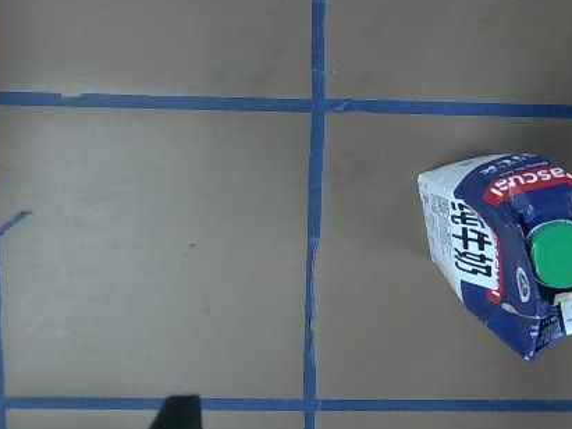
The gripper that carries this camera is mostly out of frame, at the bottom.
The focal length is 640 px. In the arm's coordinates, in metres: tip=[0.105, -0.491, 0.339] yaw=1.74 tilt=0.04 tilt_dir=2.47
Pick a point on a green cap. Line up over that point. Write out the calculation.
Green cap: at (568, 255)
Going straight down, the gripper lands at: (351, 217)
Offset right in the image ≈ 0.099 m
Offset up in the image ≈ 0.006 m (measured parallel to the ground, though from here the point appears below the landing spot)
Image right, in the arm's axes = (cos(yaw), sin(yaw)) = (cos(1.74), sin(1.74)) = (-0.168, 0.986)
Image up, in the arm's axes = (-sin(yaw), cos(yaw)) = (-0.986, -0.168)
Move = offset right × image right + offset up × image up = 0.099 × (-0.168, 0.986) + 0.006 × (-0.986, -0.168) = (-0.023, 0.097) m
New position = tip + move = (0.105, -0.491) + (-0.023, 0.097) = (0.082, -0.394) m
Distance to move = √((-0.023)² + 0.097²) = 0.100 m
Lined up before moving (within 0.02 m)? 0.100 ≥ 0.02, so no
